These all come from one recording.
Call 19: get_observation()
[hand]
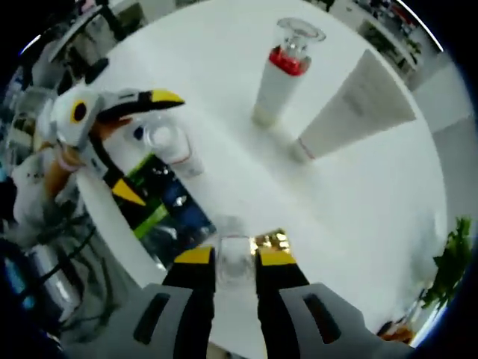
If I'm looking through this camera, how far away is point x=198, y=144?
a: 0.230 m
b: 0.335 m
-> a
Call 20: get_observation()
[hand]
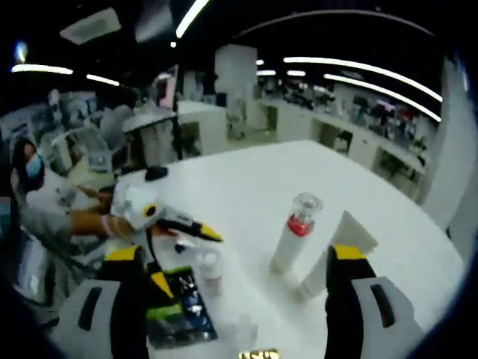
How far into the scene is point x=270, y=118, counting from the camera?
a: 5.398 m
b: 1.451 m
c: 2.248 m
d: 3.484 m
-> d
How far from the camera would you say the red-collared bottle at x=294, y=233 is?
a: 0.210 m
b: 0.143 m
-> a
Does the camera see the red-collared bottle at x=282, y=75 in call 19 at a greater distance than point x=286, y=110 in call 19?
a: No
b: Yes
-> a
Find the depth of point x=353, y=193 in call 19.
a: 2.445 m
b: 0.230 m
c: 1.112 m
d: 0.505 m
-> b
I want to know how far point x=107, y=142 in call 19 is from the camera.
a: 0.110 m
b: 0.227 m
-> b
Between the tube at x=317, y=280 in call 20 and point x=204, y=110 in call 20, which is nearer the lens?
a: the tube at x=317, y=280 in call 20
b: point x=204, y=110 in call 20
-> a
